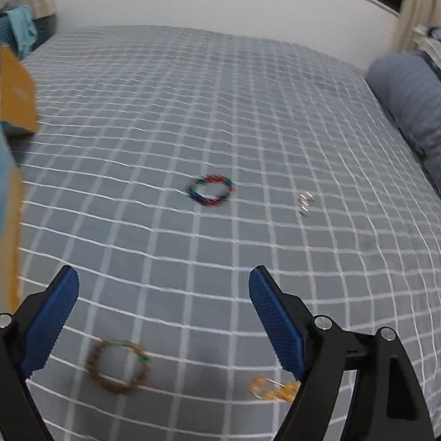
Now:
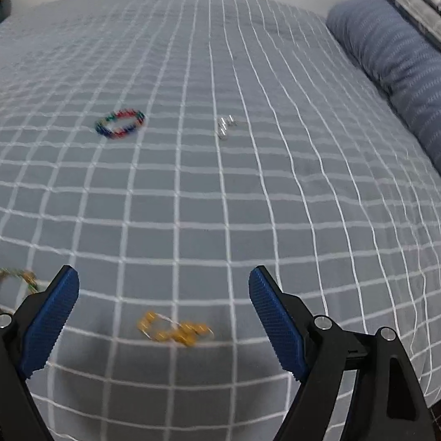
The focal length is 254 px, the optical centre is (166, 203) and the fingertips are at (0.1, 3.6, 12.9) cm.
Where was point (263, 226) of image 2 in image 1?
[339, 300]
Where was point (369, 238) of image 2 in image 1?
[408, 304]
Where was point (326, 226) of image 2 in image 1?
[380, 297]
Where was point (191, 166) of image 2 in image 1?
[284, 245]
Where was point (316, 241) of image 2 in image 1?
[374, 310]
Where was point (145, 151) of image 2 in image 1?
[242, 224]
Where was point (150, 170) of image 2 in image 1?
[250, 245]
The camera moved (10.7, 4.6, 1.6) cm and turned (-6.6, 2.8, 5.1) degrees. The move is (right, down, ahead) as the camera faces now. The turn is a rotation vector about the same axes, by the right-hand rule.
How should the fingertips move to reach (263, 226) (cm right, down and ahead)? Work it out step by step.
Match in image 1: (339, 300)
Lens distortion: too large to triangulate
Depth by eye ≈ 24.2 cm
Right of the camera ≈ 9.7 cm
Down from the camera ≈ 2.3 cm
Offset = (right, down, depth) − fingertips = (9.7, 2.3, 24.2) − (0.1, 3.6, 12.9) = (9.6, -1.3, 11.3) cm
Between the fingers? no
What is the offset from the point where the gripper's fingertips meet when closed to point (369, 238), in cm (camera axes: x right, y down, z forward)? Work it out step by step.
Match in image 1: (408, 304)
Lens distortion: too large to triangulate
Depth by eye ≈ 22.9 cm
Right of the camera ≈ 24.2 cm
Down from the camera ≈ 4.2 cm
Offset = (right, down, depth) − fingertips = (24.2, 4.2, 22.9) − (0.1, 3.6, 12.9) = (24.1, 0.6, 10.0) cm
Between the fingers? no
